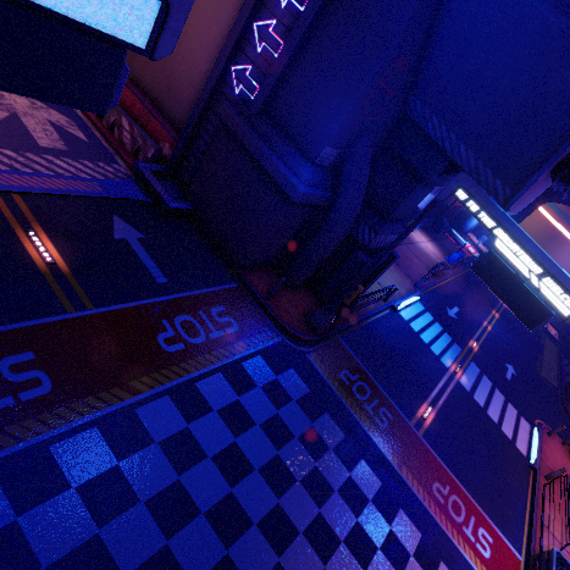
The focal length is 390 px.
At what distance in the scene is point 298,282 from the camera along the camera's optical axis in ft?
52.2

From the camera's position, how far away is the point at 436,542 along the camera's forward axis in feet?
36.1

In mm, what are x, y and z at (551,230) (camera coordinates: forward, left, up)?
(76603, -52576, 10386)

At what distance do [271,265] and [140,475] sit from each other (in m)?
10.0

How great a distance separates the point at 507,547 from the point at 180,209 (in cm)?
1707

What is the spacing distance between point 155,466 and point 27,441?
2411mm

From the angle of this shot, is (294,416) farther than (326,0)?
No

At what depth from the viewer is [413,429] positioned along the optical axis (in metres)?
14.5

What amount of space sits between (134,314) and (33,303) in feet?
7.54

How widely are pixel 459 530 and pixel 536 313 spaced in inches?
298

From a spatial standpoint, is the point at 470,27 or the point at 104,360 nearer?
the point at 104,360

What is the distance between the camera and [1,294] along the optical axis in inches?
352

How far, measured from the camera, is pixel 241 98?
1428 centimetres

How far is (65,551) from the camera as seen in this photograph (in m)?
6.23

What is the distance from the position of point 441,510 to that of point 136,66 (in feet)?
67.7

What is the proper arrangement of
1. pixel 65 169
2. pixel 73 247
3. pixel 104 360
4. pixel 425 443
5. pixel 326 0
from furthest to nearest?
pixel 425 443
pixel 65 169
pixel 326 0
pixel 73 247
pixel 104 360

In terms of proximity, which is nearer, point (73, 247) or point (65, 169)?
point (73, 247)

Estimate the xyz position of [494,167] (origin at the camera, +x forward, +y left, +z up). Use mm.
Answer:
(12257, -6491, 3524)

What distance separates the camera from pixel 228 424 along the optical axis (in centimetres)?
986

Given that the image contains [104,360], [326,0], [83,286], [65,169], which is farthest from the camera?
[65,169]

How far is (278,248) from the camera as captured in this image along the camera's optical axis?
1547 cm

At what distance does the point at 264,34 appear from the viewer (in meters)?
13.5

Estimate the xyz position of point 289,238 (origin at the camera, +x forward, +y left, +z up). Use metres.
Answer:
(15.41, -0.22, 1.69)
